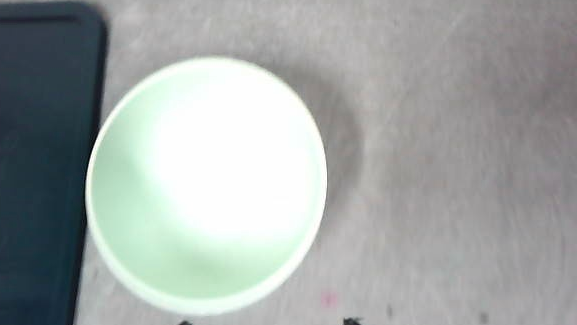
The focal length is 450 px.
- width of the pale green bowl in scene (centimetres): 13.5
